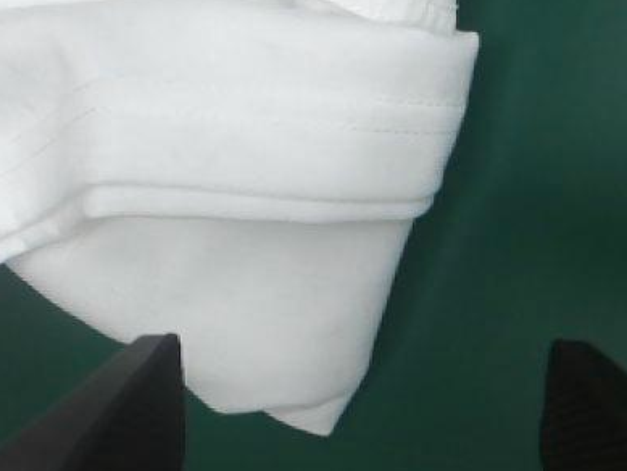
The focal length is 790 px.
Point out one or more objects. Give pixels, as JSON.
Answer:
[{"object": "T-shirt", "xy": [163, 78]}]

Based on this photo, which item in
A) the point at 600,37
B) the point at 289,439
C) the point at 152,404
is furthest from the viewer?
the point at 289,439

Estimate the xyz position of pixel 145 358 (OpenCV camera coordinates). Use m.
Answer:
(-0.022, 0.016, 0.110)

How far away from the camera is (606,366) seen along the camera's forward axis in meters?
0.107

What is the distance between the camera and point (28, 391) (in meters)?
0.284

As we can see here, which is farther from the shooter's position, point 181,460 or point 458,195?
point 458,195

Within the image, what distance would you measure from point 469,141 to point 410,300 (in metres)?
0.044

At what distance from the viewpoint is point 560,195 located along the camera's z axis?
0.590 ft

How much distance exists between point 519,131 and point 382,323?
2.43 inches

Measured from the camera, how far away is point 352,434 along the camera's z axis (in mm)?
218

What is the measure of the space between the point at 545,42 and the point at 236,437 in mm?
142

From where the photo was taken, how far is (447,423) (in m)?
0.203

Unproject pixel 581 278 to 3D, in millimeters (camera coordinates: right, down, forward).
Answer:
(61, 10, 180)

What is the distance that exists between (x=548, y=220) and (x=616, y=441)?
9.6 cm

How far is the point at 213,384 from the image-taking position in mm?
215

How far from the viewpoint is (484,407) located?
0.644ft

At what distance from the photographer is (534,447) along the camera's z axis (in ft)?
0.625

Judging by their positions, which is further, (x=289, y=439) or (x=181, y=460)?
(x=289, y=439)
